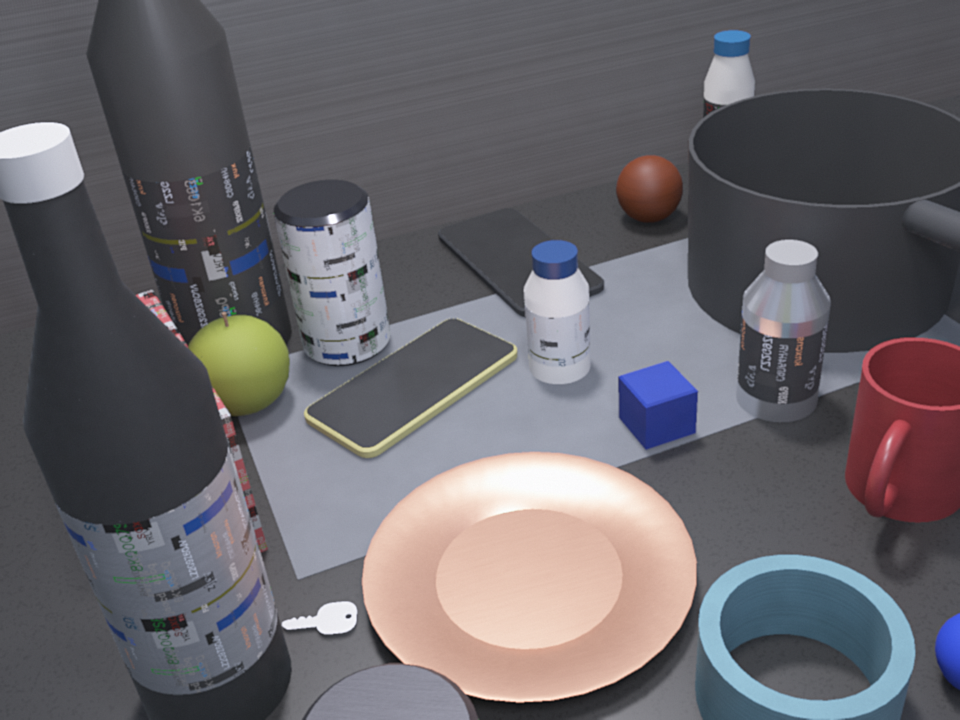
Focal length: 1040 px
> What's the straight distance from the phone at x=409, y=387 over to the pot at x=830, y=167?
about 0.398 meters
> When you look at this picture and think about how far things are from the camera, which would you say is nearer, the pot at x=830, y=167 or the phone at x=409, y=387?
the phone
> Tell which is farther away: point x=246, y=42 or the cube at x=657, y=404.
point x=246, y=42
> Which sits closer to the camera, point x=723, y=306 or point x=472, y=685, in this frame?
point x=472, y=685
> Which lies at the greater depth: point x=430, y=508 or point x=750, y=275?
point x=750, y=275
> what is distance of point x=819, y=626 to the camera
about 0.525 meters
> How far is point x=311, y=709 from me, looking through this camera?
about 0.481 meters
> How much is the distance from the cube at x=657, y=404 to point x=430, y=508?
about 0.153 meters
